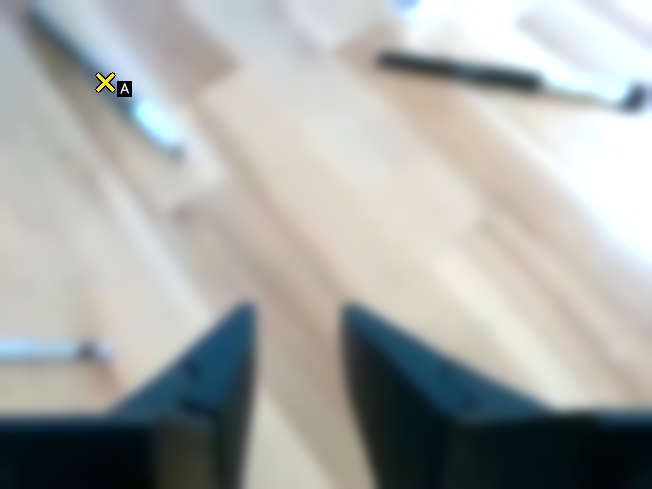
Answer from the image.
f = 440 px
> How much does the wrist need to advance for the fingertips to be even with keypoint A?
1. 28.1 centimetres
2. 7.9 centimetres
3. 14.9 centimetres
3. 14.9 centimetres
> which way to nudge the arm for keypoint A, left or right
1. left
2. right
1. left
